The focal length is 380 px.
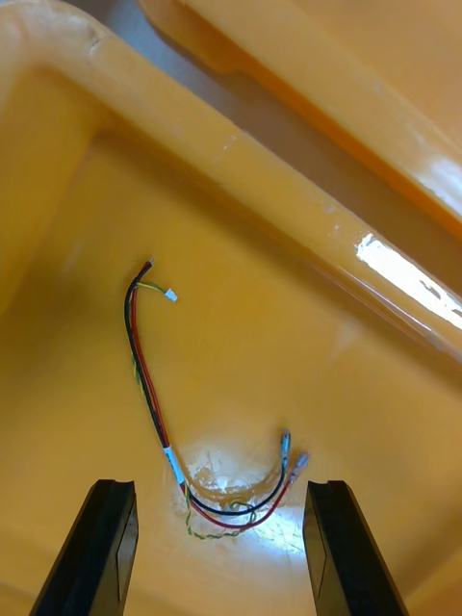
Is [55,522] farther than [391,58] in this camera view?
Yes

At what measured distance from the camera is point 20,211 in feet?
0.474

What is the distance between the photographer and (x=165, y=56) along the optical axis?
0.496 feet

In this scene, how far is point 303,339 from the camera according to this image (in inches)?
7.51

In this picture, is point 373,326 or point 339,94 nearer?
point 339,94

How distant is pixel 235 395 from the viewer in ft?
0.655

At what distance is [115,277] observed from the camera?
0.179m

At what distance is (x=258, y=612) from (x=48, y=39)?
12.62 inches

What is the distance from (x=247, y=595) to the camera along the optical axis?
24.6 cm

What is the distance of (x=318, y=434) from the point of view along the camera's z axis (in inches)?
8.19

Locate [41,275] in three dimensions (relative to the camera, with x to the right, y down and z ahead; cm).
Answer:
(-8.5, -1.5, 17.9)

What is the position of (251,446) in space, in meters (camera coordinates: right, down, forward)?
(0.016, 0.076, 0.209)

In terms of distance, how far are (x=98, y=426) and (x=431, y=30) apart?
238 millimetres

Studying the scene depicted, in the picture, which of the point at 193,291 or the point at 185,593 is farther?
the point at 185,593

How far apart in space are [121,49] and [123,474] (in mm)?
204

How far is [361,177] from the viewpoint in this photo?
0.551 ft

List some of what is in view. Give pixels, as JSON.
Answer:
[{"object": "cable", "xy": [153, 395]}]

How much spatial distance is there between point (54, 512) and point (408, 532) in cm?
21.6
